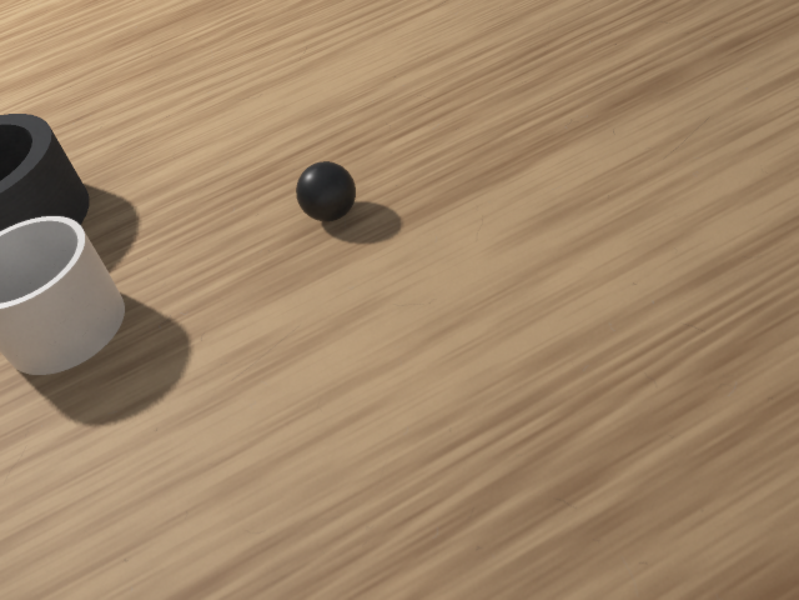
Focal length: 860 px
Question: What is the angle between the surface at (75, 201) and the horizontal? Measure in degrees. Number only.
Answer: 90

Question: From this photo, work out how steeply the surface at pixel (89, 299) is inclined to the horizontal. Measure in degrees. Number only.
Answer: 89

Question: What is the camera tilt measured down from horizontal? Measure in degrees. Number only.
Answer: 44

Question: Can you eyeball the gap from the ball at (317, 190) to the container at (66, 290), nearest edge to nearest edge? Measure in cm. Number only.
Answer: 10.3

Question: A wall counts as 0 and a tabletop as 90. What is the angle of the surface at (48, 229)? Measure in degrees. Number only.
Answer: 0

